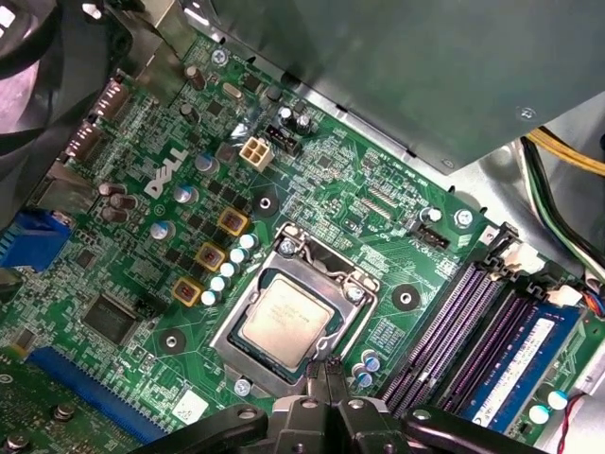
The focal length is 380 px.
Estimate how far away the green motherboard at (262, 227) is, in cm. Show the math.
Physical span ≈ 15.9 cm
Edge pixels: (143, 415), (332, 118)
Span in pixels = sqrt((332 - 143)^2 + (415 - 118)^2) = 352 px
Distance = focal length * physical span / span in pixels = 380 * 15.9 / 352 = 17.2 cm
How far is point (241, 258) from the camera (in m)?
0.16
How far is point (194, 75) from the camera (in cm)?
16.3
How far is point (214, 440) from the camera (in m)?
0.09
